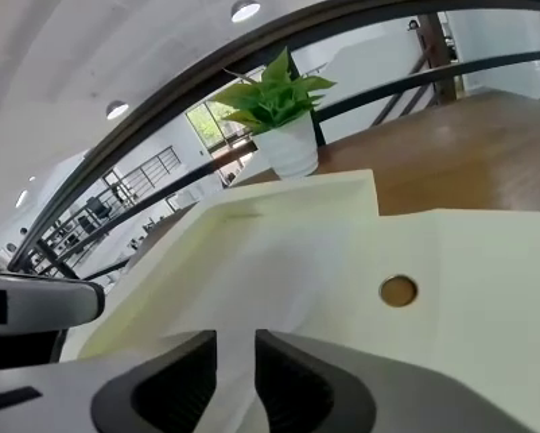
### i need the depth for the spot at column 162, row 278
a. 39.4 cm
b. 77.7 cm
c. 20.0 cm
c.

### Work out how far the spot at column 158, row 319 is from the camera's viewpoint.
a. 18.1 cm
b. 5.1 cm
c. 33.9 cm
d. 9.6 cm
a.

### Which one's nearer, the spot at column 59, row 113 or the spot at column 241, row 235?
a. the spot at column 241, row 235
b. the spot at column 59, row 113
a.

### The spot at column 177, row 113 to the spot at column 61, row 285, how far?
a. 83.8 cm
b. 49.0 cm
b.

